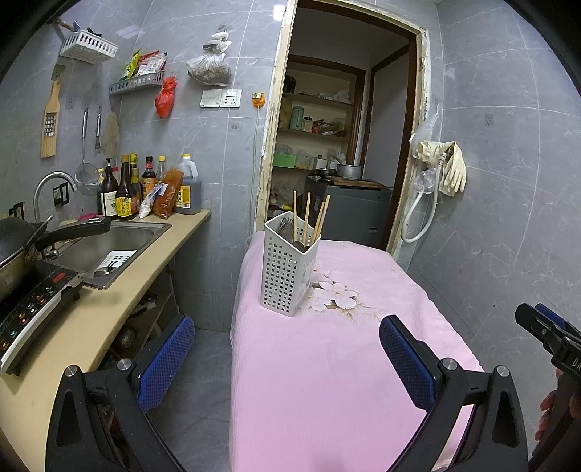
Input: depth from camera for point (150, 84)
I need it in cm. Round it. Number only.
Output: 60
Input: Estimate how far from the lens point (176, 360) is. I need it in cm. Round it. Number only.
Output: 8
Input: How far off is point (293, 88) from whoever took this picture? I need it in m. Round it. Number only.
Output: 1.72
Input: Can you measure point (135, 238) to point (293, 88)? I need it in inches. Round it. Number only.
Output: 76
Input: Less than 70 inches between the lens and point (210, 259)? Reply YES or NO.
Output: YES.
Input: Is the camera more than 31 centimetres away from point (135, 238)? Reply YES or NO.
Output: YES.
